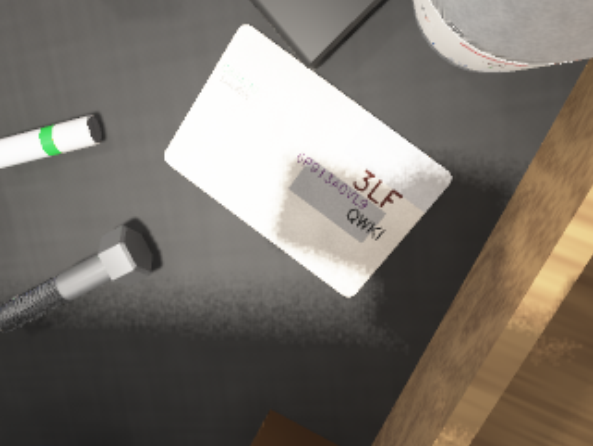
Looking at this photo, what's the depth of the bolt near column 111, row 263? Answer in inches. Reply in plain English.
The range from the camera to the bolt near column 111, row 263 is 8.7 inches.

Range to the point at column 296, row 130? Answer in inches. Reply in plain English.
The range from the camera to the point at column 296, row 130 is 8.7 inches.

Is the point at column 34, row 56 farther from the camera than the point at column 569, row 241? (yes/no)
Yes.

How far does the card near column 303, row 163 lie from the point of view of this shot? Answer in inches. Reply in plain English.
The picture puts the card near column 303, row 163 at a depth of 8.8 inches.

If I'm looking through this camera, how far away is the battery near column 45, row 141? Answer in inches. Reply in plain English.
The battery near column 45, row 141 sits 8.9 inches from the camera.

How much distance separates the camera from the point at column 551, row 124? Answer in inches. Reply in plain English.
Seen from the camera, the point at column 551, row 124 lies at a depth of 8.3 inches.

What depth does the camera see the point at column 165, row 211 at? Answer in inches. Reply in plain English.
From the look of it, the point at column 165, row 211 is 9.2 inches from the camera.

